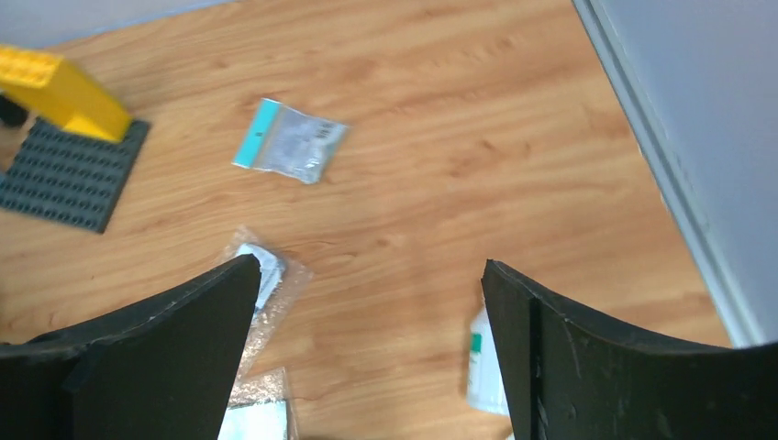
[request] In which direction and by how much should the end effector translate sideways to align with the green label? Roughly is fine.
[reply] 8 centimetres right
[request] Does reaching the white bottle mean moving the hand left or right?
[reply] Right
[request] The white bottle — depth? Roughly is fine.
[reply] 29 centimetres
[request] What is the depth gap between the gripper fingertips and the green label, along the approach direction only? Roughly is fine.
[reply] 5 centimetres
